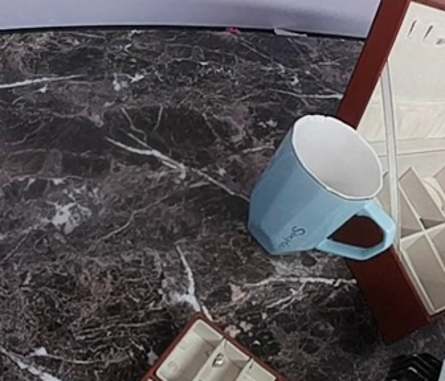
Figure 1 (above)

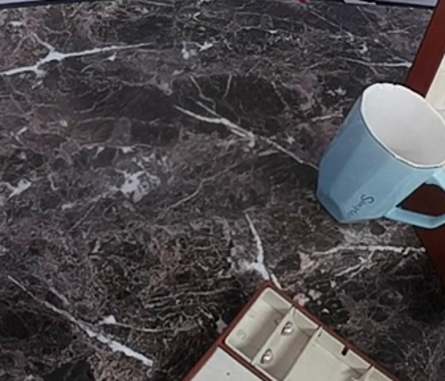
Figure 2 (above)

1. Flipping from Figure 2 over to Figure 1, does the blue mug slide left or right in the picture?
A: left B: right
A
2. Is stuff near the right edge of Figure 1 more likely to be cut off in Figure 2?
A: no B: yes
B
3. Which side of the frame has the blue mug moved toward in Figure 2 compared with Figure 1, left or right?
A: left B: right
B
